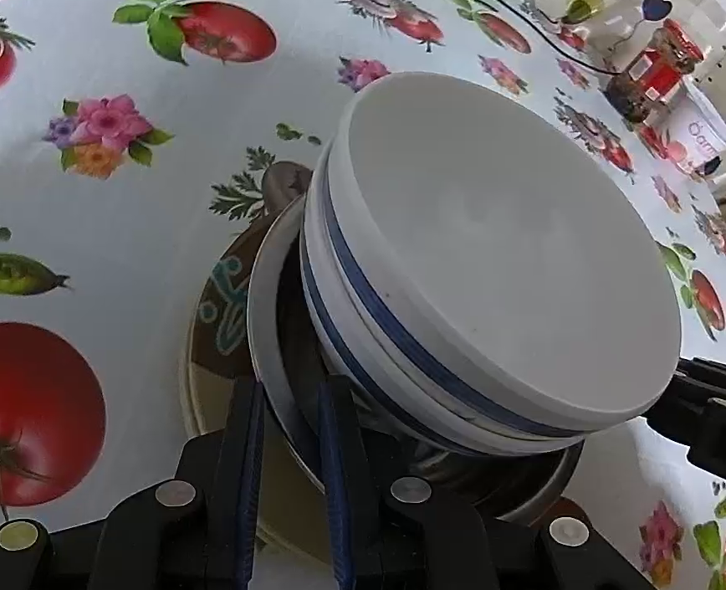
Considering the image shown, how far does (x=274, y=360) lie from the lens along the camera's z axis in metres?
0.13

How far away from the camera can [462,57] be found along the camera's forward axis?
1.331 ft

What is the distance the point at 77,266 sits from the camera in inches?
6.97

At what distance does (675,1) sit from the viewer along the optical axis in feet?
1.67

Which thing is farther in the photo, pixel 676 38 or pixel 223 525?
pixel 676 38

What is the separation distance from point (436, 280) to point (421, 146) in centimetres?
4.2

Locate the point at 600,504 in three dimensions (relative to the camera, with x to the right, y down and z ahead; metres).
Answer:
(0.135, 0.115, 0.247)

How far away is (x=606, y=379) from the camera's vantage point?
112 millimetres

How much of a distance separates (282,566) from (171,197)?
0.520ft

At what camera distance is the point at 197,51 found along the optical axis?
0.26 m

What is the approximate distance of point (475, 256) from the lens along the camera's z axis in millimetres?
114

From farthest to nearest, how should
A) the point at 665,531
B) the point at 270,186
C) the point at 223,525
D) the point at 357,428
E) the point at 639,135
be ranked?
the point at 639,135 > the point at 665,531 > the point at 270,186 > the point at 357,428 > the point at 223,525

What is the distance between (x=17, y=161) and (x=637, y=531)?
379 millimetres

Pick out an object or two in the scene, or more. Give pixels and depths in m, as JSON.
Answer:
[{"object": "yellowish patterned plate", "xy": [219, 320], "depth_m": 0.161}, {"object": "white plate", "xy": [269, 320], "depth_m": 0.132}, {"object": "red-lidded jar", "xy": [658, 81], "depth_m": 0.503}, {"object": "tomato-print tablecloth", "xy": [123, 219], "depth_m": 0.195}]

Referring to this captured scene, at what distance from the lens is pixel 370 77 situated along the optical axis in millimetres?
323

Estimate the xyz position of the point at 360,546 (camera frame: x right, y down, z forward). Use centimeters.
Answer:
(0.1, 3.8, 7.1)

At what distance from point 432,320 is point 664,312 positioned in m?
0.09
